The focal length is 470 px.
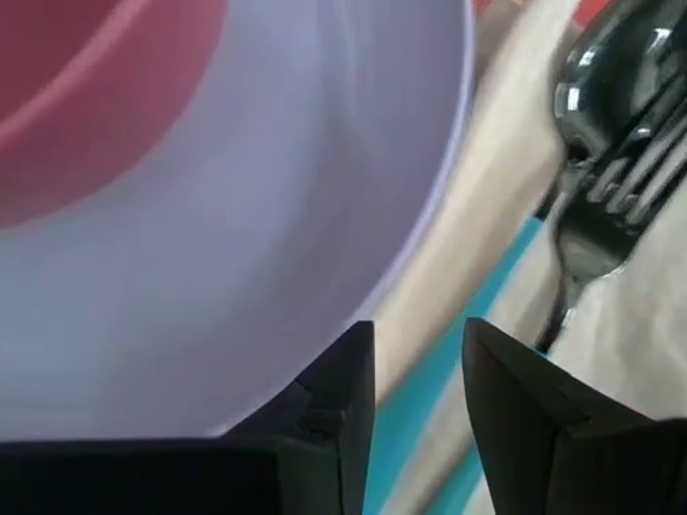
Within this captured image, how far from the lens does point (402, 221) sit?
125mm

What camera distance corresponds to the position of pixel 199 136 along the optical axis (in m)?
0.158

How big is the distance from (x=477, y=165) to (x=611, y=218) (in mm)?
48

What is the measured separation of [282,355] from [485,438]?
61 millimetres

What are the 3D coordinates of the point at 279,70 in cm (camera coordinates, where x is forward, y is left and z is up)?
(16.0, 2.1, 6.4)

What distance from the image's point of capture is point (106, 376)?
144 mm

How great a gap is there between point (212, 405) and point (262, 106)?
0.316ft

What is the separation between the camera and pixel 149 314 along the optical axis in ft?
0.491

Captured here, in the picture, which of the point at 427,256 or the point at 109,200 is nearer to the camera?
the point at 427,256

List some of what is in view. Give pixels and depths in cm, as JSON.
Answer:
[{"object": "spoon", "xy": [643, 65], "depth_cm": 13.5}]

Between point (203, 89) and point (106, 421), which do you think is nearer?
point (106, 421)

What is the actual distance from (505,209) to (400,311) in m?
0.046

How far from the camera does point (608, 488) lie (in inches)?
1.83

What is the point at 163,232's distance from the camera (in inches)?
6.06

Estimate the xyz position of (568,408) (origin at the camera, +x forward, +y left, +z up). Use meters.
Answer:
(0.061, -0.031, -0.021)

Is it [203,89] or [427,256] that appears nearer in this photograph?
[427,256]

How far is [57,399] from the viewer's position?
14.1 centimetres

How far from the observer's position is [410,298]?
0.438 feet
